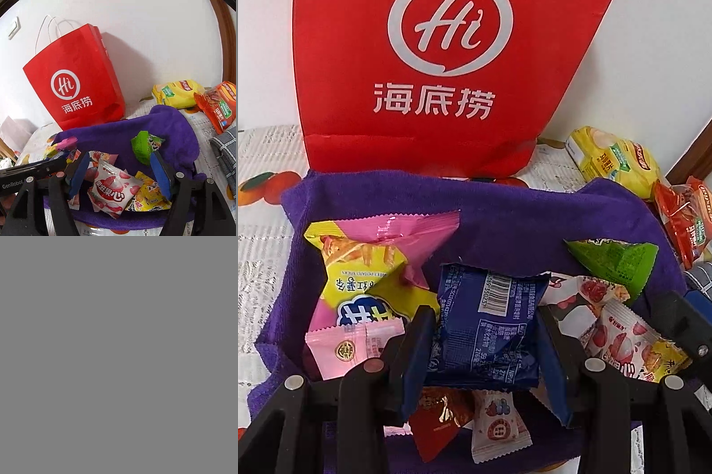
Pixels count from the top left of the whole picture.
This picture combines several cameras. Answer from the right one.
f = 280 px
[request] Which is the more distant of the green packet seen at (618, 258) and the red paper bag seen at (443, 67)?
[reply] green packet
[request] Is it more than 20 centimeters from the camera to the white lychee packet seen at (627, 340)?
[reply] no
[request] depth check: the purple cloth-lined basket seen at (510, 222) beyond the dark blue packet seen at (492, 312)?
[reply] yes
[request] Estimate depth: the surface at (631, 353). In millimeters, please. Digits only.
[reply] 155
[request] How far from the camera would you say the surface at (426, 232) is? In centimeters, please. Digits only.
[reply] 15.9
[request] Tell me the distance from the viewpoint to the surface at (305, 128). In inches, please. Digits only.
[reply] 7.4
